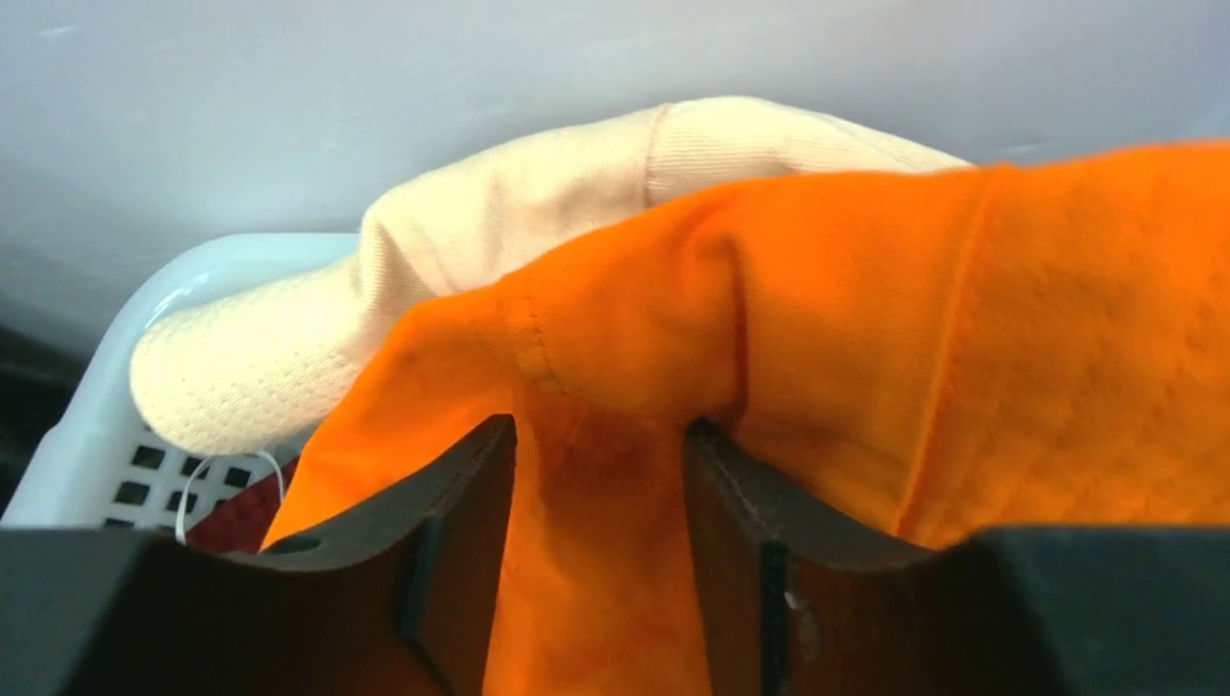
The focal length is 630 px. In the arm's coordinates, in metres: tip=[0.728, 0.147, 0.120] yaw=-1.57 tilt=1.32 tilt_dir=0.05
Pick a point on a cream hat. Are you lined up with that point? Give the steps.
Cream hat: pixel (509, 203)
Going straight down, the gripper lands at: (594, 431)
Gap right in the picture ≈ -0.009 m
Gap up in the picture ≈ 0.036 m
Picture right, in the arm's axes = (cos(yaw), sin(yaw)) = (cos(-1.57), sin(-1.57)) = (0.001, -1.000)
Picture up, in the arm's axes = (-sin(yaw), cos(yaw)) = (1.000, 0.001)
Move = gap right × picture right + gap up × picture up = -0.009 × (0.001, -1.000) + 0.036 × (1.000, 0.001) = (0.036, 0.009) m
Goal = tip + move = (0.728, 0.147) + (0.036, 0.009) = (0.764, 0.156) m
Distance to move = √(0.036² + 0.009²) = 0.037 m
Lined up (within 0.02 m)? 0.037 ≥ 0.02, so no
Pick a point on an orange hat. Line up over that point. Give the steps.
Orange hat: pixel (944, 321)
Going straight down, the gripper lands at: (594, 431)
Gap right in the picture ≈ 0.066 m
Gap up in the picture ≈ -0.001 m
Picture right, in the arm's axes = (cos(yaw), sin(yaw)) = (cos(-1.57), sin(-1.57)) = (0.001, -1.000)
Picture up, in the arm's axes = (-sin(yaw), cos(yaw)) = (1.000, 0.001)
Move = gap right × picture right + gap up × picture up = 0.066 × (0.001, -1.000) + (-0.001) × (1.000, 0.001) = (-0.001, -0.066) m
Goal = tip + move = (0.728, 0.147) + (-0.001, -0.066) = (0.727, 0.081) m
Distance to move = √((-0.001)² + (-0.066)²) = 0.066 m
Lined up to begin with (within 0.02 m)? 0.066 ≥ 0.02, so no
